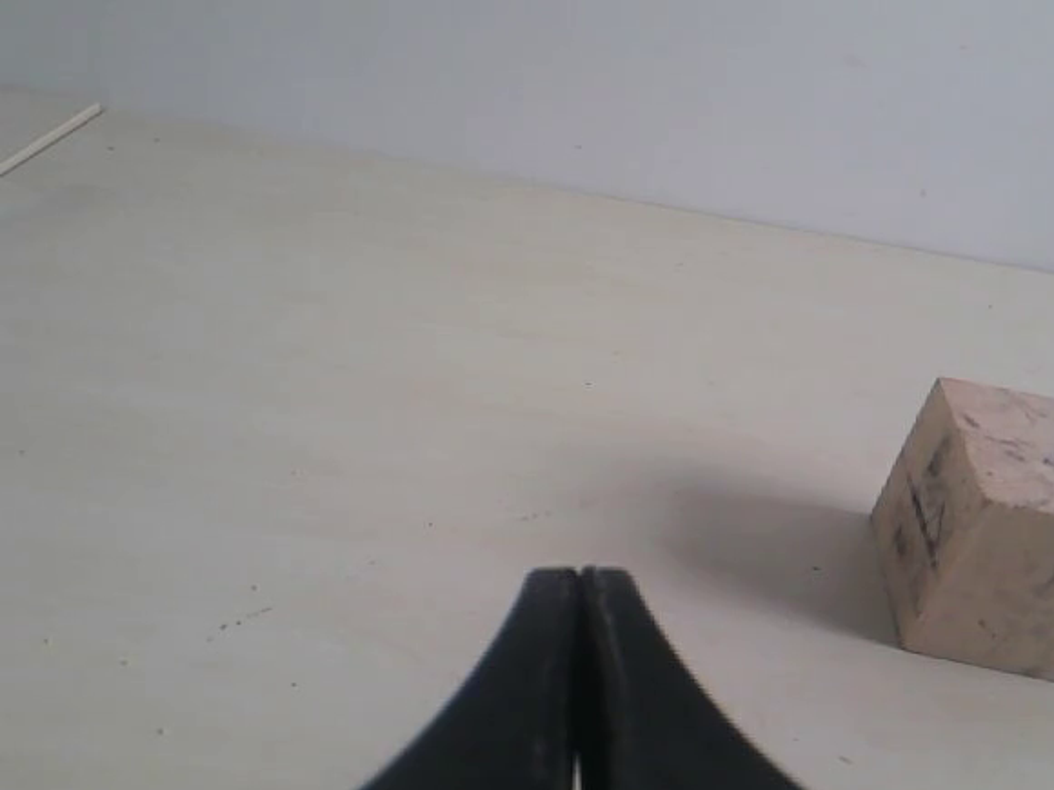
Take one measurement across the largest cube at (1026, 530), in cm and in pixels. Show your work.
Physical span ≈ 10.4 cm
Edges: (999, 668), (1053, 399)
Apparent span = √((1053 - 999)² + (668 - 399)²) = 274 px
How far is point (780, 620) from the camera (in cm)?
34.7
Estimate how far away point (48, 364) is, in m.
0.423
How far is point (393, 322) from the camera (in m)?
0.490
